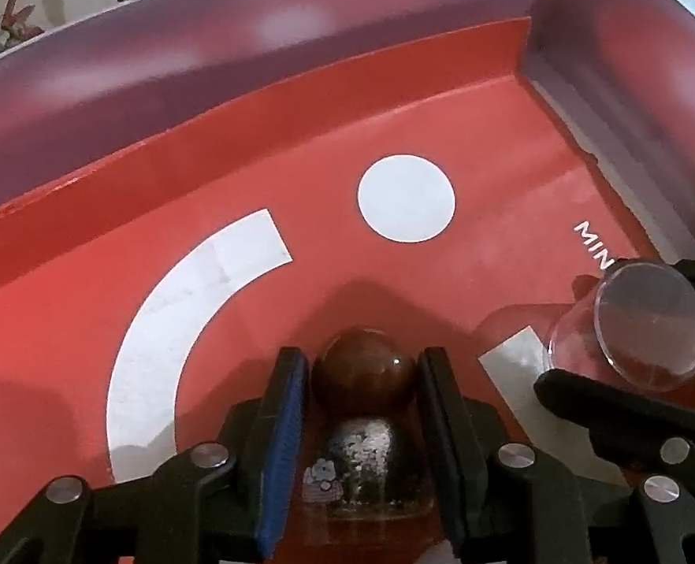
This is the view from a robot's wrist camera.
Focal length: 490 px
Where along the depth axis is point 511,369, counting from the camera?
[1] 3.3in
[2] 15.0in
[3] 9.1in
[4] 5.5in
[4] 5.5in
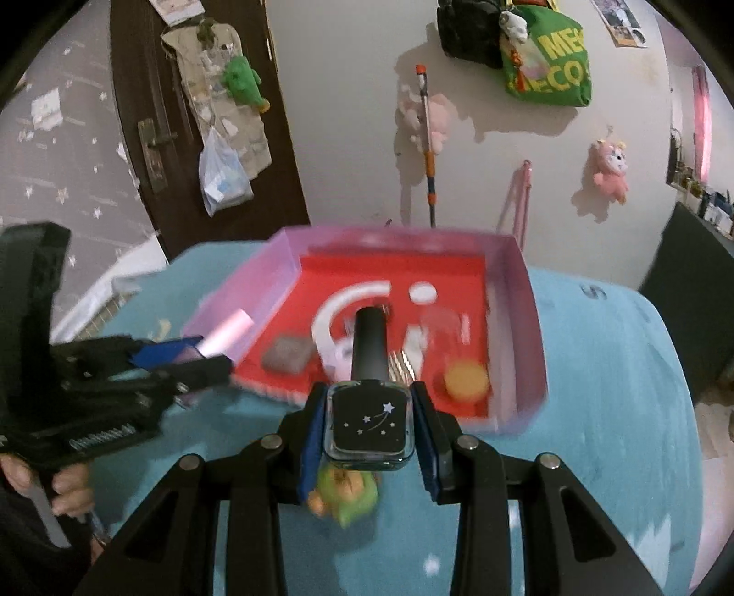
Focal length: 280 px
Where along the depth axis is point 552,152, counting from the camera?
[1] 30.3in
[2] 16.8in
[1] 30.3in
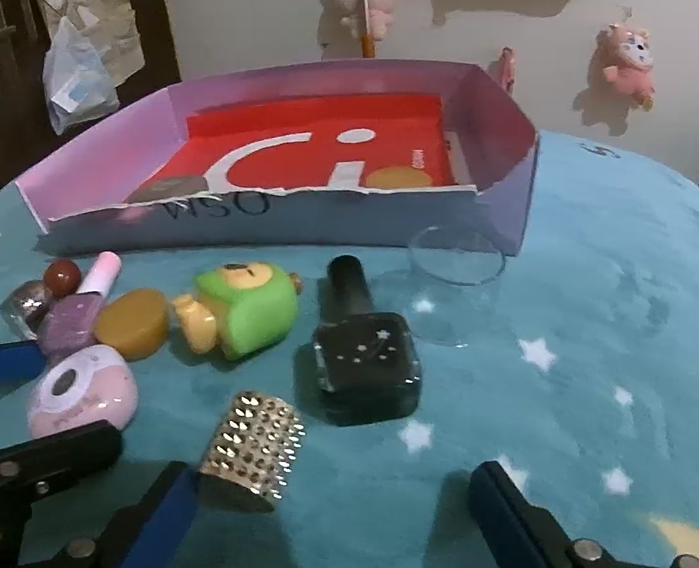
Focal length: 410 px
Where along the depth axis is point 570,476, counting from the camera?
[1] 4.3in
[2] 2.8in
[1] 4.3in
